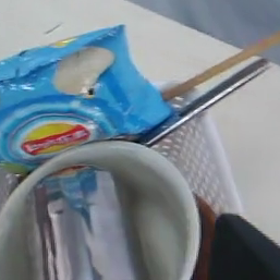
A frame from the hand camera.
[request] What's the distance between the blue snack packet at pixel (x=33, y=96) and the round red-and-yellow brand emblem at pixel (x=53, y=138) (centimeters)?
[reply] 3.9
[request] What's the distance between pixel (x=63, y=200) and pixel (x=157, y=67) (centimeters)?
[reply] 21.7
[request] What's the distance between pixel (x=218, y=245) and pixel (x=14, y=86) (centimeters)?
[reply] 18.3
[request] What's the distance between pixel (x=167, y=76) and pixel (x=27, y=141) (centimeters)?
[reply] 20.2
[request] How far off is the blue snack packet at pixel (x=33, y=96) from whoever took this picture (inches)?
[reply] 11.0
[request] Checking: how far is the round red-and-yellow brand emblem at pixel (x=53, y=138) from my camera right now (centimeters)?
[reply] 31.0
